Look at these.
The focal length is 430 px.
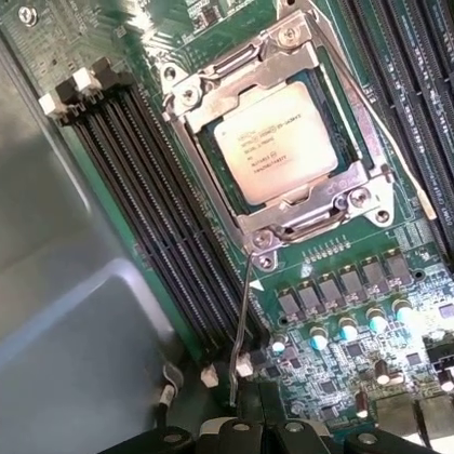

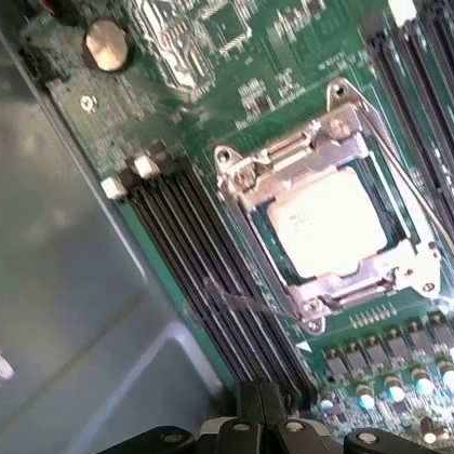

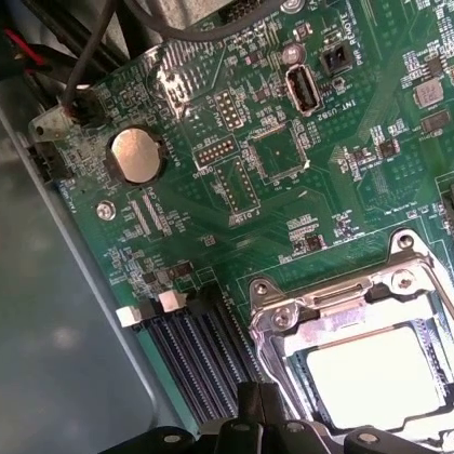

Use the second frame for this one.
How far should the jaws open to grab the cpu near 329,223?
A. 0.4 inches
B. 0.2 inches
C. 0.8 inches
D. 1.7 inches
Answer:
D.
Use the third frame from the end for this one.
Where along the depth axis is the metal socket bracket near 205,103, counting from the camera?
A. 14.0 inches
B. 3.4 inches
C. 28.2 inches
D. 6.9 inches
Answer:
D.
